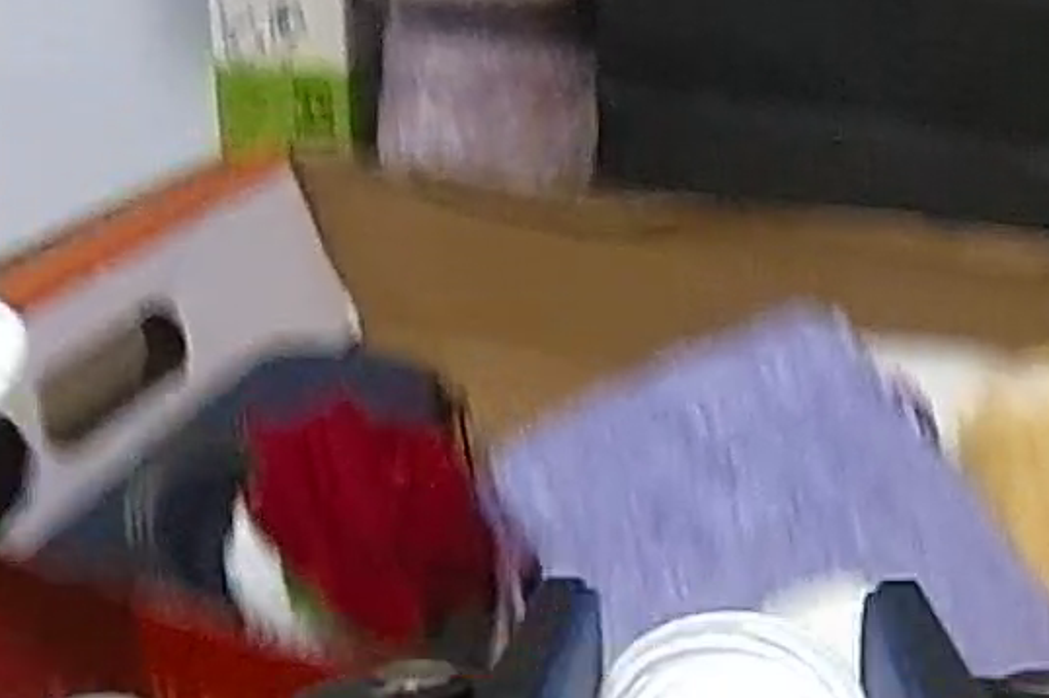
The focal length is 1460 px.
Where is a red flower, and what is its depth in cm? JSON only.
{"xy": [363, 505], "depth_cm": 29.8}
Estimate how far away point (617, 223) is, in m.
0.44
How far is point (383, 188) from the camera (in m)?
0.47
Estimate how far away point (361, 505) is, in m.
0.30
